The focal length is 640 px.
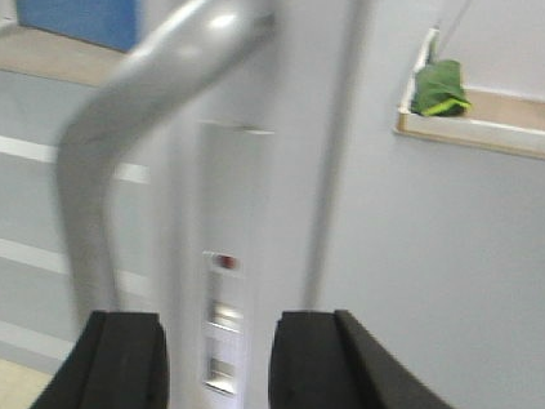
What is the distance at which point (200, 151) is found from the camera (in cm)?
27.0

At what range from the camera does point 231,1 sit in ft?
0.703

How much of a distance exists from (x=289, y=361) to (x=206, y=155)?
0.179m

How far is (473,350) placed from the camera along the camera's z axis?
1.476m

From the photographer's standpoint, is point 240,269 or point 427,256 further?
point 427,256

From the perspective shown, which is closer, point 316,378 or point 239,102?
point 316,378

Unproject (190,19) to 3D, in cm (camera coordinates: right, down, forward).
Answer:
(-2.8, -6.2, 21.0)

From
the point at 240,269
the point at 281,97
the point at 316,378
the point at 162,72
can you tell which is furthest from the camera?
the point at 240,269

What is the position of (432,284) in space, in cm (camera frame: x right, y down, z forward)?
(40.1, 20.1, 165.8)

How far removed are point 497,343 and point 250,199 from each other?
1365 millimetres

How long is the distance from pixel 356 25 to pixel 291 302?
130 millimetres

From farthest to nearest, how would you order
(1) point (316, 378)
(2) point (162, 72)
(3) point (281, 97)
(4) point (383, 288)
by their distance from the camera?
(4) point (383, 288), (3) point (281, 97), (2) point (162, 72), (1) point (316, 378)

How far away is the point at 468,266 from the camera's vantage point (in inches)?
68.24

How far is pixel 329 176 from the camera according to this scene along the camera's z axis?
0.265m

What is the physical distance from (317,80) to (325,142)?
26mm

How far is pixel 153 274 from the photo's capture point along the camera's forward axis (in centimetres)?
30.7

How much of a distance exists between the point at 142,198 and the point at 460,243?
1.635 meters

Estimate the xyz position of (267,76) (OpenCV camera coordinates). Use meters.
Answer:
(-0.002, -0.050, 0.246)

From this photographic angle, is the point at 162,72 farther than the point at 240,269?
No

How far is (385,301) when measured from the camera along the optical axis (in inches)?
62.75

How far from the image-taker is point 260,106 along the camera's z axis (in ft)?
0.832

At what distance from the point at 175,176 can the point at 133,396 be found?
19.7cm

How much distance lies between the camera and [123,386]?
0.092 metres
